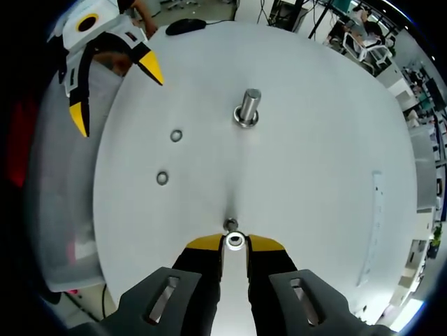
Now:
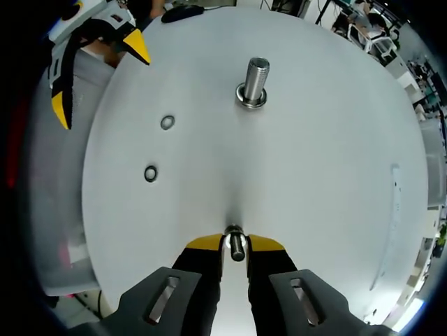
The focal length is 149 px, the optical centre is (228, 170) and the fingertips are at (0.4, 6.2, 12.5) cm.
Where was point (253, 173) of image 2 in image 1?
[248, 181]
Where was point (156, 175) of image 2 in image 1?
[167, 179]
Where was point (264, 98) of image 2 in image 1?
[256, 118]
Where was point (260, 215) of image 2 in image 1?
[254, 217]
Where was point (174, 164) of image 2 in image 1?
[182, 171]
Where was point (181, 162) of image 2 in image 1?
[188, 170]
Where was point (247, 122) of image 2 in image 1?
[242, 138]
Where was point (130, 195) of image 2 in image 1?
[141, 196]
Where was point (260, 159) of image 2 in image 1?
[253, 169]
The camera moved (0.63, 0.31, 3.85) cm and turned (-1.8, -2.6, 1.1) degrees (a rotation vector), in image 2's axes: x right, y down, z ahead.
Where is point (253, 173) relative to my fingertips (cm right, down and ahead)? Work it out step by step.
Same point in image 1: (248, 181)
Lens distortion: small
With the camera's turn undone = (248, 181) rotated by (1.8, 2.6, -1.1) degrees = (255, 176)
Shift in y = 176 - 173 = 3 px, too small to triangulate
Depth by eye ~ 15.4 cm
Right of the camera = (x - centre x) * depth / focal length = (253 - 228) * 15.4 / 149 = 2.6 cm
Down from the camera = (y - centre y) * depth / focal length = (173 - 170) * 15.4 / 149 = 0.3 cm
From the fingertips = (right, down, depth) - fingertips = (2.6, 0.3, 15.4) - (0.4, 6.2, 12.5) = (2.2, -5.9, 2.9) cm
Would closing now pinch that exact spot? no
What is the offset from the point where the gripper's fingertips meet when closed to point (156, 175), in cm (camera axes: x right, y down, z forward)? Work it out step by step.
Same point in image 1: (167, 179)
Lens distortion: too large to triangulate
Depth by eye ~ 15.2 cm
Right of the camera ~ -8.0 cm
Down from the camera ~ 0.5 cm
From the fingertips = (right, down, depth) - fingertips = (-8.0, 0.5, 15.2) - (0.4, 6.2, 12.5) = (-8.4, -5.7, 2.7) cm
Would closing now pinch that exact spot? no
